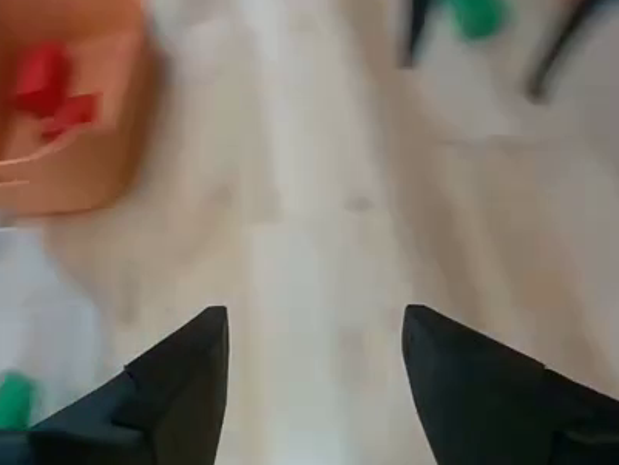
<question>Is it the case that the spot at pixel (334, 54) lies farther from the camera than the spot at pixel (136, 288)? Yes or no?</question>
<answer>yes</answer>
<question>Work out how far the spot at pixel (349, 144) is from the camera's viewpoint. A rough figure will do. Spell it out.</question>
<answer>thirty-four centimetres</answer>
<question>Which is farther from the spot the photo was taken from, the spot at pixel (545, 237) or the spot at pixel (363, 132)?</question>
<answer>the spot at pixel (363, 132)</answer>
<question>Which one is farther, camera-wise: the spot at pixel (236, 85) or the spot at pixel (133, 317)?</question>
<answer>the spot at pixel (236, 85)</answer>
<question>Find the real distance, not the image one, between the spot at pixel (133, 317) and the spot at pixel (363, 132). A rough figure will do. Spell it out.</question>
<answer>nineteen centimetres</answer>
